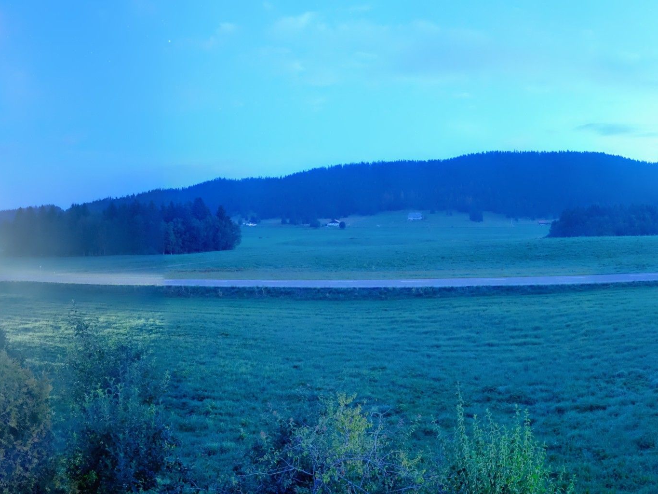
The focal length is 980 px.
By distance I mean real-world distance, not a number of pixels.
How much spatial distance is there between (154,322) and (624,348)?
13.0 m

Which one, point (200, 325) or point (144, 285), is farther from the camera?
point (144, 285)

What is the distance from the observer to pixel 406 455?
1186cm

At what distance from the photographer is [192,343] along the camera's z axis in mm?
25866

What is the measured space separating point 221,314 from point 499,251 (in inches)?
1380

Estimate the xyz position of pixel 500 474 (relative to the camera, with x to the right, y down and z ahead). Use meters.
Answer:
(1.58, 2.26, 10.13)

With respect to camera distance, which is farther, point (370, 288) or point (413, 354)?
point (370, 288)

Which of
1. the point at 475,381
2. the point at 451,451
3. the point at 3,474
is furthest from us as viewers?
the point at 475,381

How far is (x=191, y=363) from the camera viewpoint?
2308 centimetres

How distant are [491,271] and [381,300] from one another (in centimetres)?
1403

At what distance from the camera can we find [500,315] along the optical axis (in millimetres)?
32641

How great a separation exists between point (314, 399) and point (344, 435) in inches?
396

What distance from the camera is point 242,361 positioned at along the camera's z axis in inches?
940

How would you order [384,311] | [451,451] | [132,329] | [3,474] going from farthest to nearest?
1. [384,311]
2. [132,329]
3. [451,451]
4. [3,474]

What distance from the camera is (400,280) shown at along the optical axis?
1650 inches

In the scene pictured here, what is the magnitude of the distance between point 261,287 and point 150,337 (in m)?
12.2

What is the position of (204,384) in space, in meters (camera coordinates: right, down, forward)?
(-2.86, 2.96, 20.96)

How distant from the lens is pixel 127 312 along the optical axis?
106 ft

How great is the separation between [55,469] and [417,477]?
3.79 meters

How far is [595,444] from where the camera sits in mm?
17448

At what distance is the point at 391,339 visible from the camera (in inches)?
1102

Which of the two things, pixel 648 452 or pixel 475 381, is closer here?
pixel 648 452

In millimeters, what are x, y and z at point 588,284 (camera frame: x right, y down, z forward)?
(9742, 1473, 40953)
